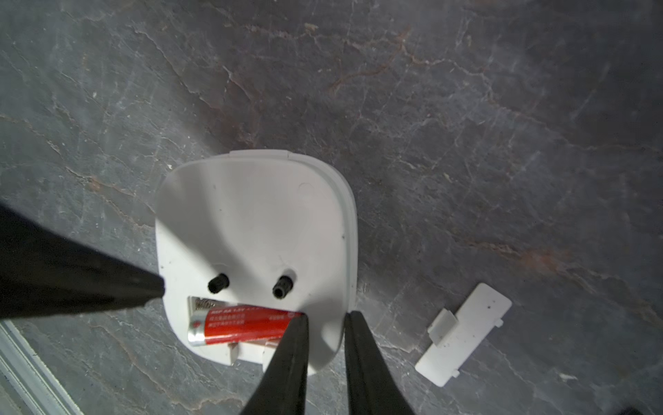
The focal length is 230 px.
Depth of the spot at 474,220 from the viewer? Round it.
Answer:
It's about 11 cm away.
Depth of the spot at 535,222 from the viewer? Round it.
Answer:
It's about 11 cm away.
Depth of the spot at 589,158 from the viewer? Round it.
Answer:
It's about 10 cm away.
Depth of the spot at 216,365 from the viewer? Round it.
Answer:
It's about 16 cm away.
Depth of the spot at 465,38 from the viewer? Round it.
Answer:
It's about 11 cm away.
